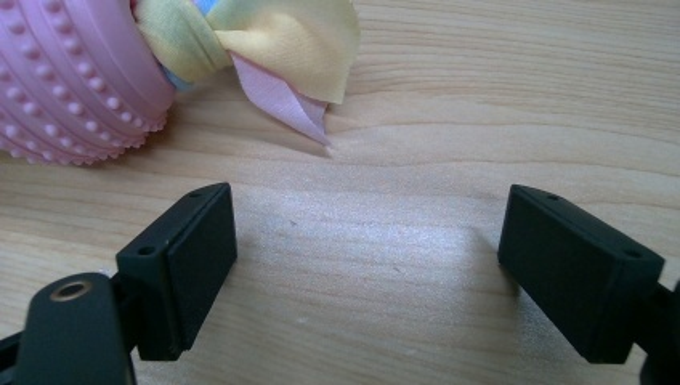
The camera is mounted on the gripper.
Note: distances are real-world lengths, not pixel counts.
the spot at pixel <167, 204> to the spot at pixel <530, 108> dist	129 mm
the spot at pixel <504, 92> depth from viewpoint	130 mm
farthest of the spot at pixel <230, 58> and the spot at pixel <619, 89>	The spot at pixel <619, 89>
the spot at pixel <167, 204> camera range	109 mm
